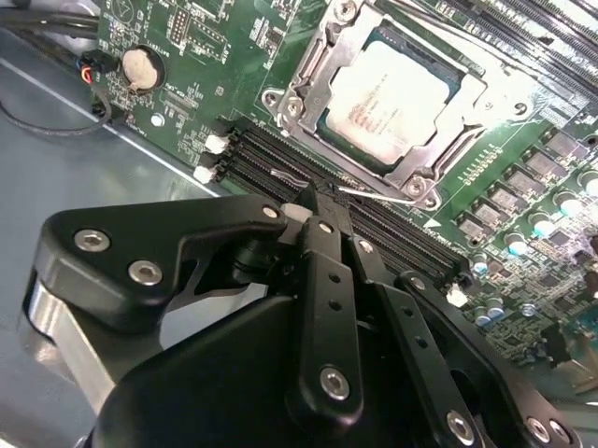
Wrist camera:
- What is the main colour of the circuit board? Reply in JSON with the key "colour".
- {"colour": "green"}
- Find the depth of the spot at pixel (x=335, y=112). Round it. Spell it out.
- Seventeen centimetres.
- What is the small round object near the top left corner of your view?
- It is a coin cell battery mounted on the circuit board.
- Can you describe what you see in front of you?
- I see a computer motherboard with a processor held in a metal socket frame, long dark memory slots on either side of it and many small components. My black jointed gripper reaches in from the bottom of the view, over the slots nearest to it. A grey metal surface and some dark cables are on the left.
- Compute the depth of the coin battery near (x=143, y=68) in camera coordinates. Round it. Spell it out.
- Nineteen centimetres.
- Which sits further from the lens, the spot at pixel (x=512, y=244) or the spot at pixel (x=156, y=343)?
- The spot at pixel (x=512, y=244).
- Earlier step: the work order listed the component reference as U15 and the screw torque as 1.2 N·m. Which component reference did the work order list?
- U15
